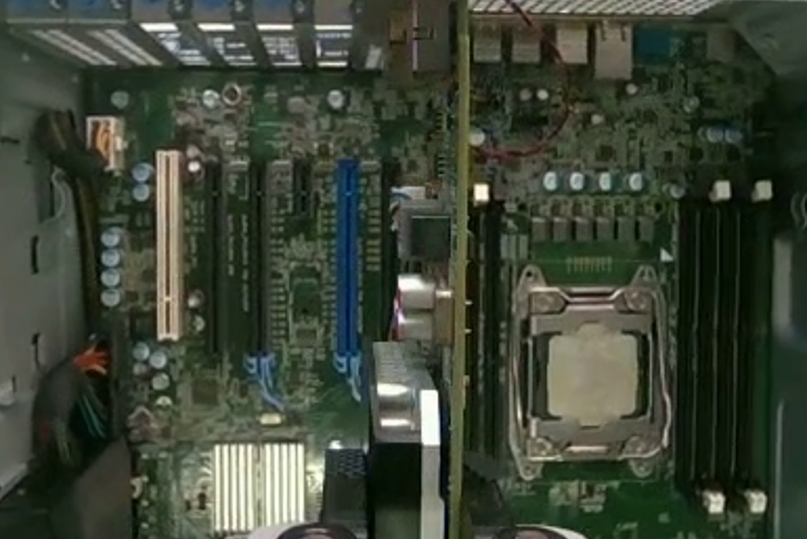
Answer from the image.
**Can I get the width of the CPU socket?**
approximately 3.0 in

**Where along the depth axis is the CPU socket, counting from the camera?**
approximately 15.4 in

